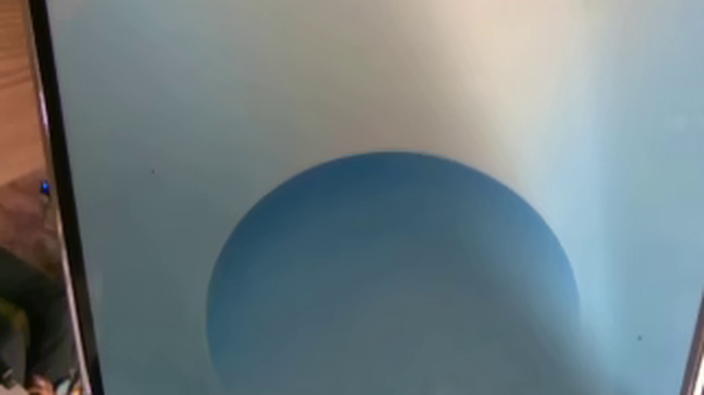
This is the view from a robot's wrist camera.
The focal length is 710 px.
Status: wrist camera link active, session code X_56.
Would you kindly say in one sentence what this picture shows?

The picture shows a close view of a pale, screen-like surface with a dark edge and a big blue rounded shape on it.

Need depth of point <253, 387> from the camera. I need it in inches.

3.1 inches

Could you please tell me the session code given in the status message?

The session code is X_56.

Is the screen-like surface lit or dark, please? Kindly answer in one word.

Lit

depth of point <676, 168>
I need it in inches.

2.7 inches

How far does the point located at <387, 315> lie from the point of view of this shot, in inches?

3.0 inches

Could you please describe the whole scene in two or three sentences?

A pale, glossy surface showing a large blue rounded shape fills most of the view, with a dark border along its left side. Soft, bright glare spreads across the upper part of the surface. At the left edge, a brownish area and some blurry, dark clutter can be seen.

